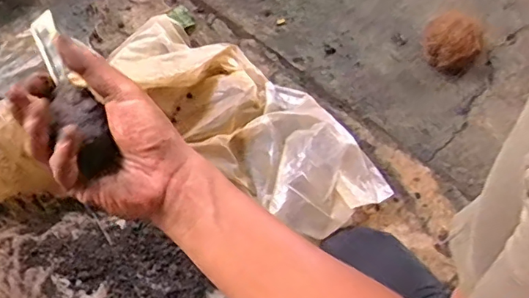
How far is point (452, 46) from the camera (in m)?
0.796
